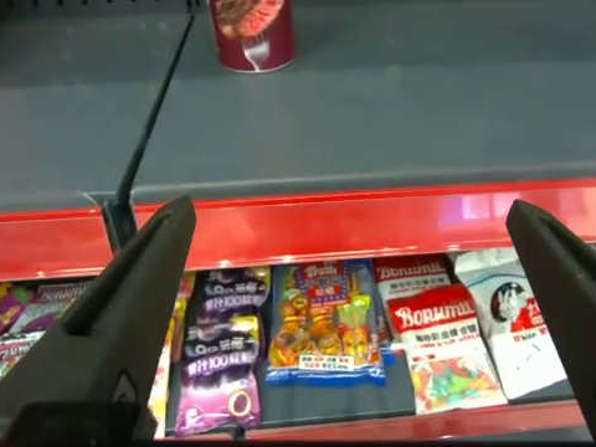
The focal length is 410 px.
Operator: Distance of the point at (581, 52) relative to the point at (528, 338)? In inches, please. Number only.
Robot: 15.4
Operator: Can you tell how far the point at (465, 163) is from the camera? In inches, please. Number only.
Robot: 9.2
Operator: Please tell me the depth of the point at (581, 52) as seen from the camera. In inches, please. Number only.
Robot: 13.1
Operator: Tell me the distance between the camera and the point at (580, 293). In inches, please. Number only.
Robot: 3.5
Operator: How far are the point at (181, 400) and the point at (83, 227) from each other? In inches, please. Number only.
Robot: 15.6
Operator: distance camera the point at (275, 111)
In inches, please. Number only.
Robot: 11.4
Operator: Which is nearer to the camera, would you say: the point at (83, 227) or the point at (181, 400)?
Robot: point at (83, 227)
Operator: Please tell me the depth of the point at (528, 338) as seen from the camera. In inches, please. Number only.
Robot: 21.8
